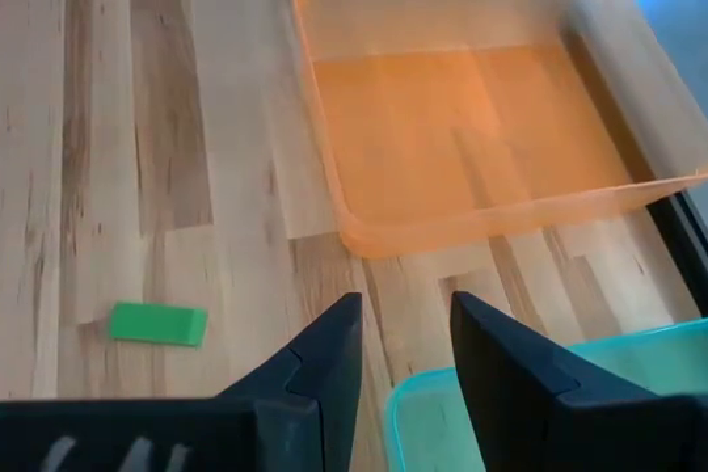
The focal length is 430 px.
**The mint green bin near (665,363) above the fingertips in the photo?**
no

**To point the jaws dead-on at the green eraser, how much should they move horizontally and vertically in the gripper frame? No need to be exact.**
left by 0.13 m; down by 0.07 m

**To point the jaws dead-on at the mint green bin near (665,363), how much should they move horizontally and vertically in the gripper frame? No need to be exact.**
right by 0.19 m; down by 0.12 m

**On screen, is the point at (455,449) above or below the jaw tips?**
below

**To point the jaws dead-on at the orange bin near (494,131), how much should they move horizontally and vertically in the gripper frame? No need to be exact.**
right by 0.09 m; up by 0.01 m

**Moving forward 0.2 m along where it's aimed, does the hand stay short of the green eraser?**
no

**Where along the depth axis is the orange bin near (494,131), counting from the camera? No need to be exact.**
approximately 0.34 m

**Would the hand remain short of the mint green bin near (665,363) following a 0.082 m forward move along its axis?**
yes

